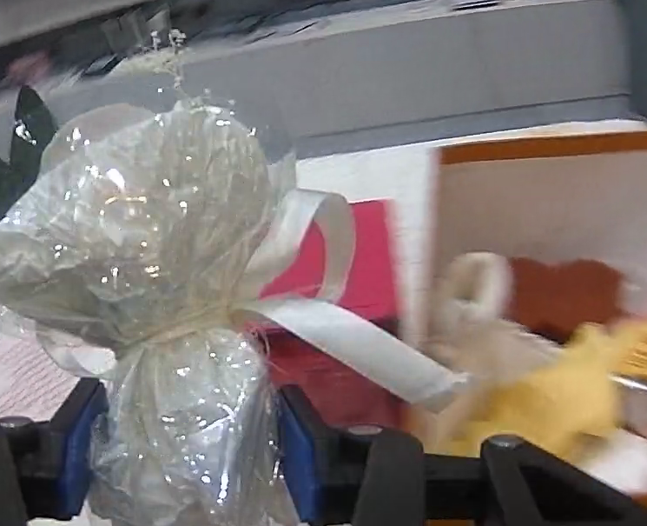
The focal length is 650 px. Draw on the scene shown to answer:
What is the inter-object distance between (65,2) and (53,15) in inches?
2.75

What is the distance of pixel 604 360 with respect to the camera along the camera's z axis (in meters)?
0.318

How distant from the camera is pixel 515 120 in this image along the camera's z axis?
178.2 cm

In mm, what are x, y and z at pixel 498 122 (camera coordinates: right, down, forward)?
(508, -392, 1795)

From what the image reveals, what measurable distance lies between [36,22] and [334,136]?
1.141 metres

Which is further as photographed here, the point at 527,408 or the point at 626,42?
the point at 626,42

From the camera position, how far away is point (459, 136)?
5.808 feet

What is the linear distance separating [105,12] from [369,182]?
1.726m

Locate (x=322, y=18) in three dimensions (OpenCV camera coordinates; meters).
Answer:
(0.016, -0.759, 1.951)

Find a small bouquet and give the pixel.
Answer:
[141,214]

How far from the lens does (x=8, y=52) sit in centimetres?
212.2

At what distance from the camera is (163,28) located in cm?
199.8

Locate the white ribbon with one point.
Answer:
(340, 327)

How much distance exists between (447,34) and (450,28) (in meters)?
0.020

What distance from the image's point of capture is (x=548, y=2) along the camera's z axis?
168.9 cm

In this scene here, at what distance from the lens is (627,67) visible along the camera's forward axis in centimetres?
174.6

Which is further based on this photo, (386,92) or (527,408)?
(386,92)

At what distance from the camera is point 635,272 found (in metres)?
0.456

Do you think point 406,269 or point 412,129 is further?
point 412,129
